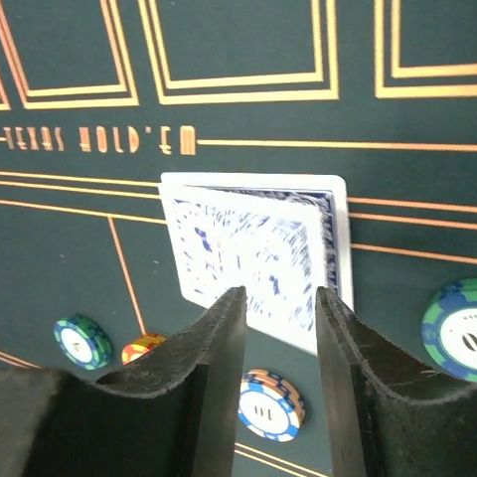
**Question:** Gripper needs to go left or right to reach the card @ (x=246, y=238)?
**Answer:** Left.

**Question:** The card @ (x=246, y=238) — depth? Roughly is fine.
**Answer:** 19 cm.

